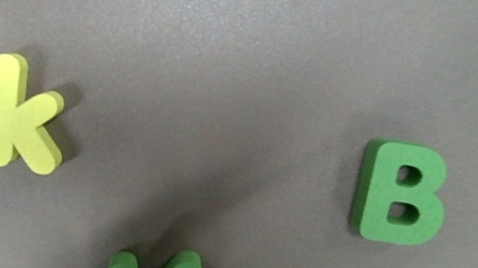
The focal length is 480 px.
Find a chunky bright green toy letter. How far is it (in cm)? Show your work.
Pixel: (398, 210)
Edges: (392, 243), (409, 143)
Apparent size = √((409 - 392)² + (243 - 143)²) = 101 px
Actual size ≈ 3.1 cm
Depth = focal length · actual size / apparent size = 480 · 3.1 / 101 = 14.7 cm
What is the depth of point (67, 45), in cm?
14.2
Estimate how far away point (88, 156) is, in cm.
14.8
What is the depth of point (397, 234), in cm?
14.4
